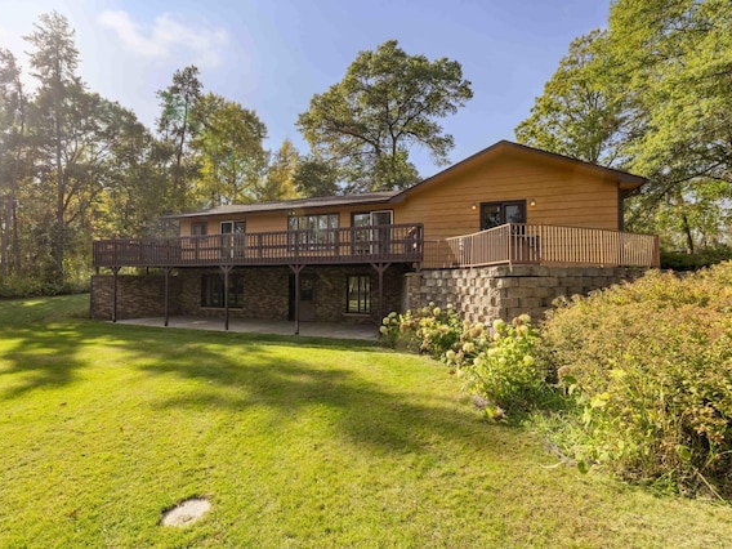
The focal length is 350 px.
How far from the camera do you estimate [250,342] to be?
962 cm

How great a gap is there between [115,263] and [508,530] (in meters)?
16.1

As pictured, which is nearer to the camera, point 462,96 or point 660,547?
point 660,547

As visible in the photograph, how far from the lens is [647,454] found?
112 inches

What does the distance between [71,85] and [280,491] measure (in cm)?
3081

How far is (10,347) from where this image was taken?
29.0 feet

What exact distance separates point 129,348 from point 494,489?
893cm

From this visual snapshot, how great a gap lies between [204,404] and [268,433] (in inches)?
57.9

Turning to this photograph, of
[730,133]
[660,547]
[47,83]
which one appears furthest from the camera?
[47,83]

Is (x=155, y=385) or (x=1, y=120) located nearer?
(x=155, y=385)

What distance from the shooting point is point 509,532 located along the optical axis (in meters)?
2.46

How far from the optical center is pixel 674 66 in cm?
1185

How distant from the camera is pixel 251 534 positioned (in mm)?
2526

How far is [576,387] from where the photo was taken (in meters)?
3.73

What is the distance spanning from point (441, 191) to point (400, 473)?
10555 millimetres

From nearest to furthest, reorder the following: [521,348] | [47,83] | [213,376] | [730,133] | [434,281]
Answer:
1. [521,348]
2. [213,376]
3. [434,281]
4. [730,133]
5. [47,83]

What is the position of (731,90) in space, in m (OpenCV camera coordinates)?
(10.54, -5.31, 10.32)

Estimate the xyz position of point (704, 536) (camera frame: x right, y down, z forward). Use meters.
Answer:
(2.11, 1.64, 2.23)

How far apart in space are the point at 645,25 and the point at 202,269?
20.1 metres

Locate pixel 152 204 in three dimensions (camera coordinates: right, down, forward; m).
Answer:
(-14.82, -4.88, 24.30)

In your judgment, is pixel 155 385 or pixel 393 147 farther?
pixel 393 147

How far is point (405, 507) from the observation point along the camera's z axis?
9.08 ft

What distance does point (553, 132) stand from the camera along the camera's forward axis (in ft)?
63.9
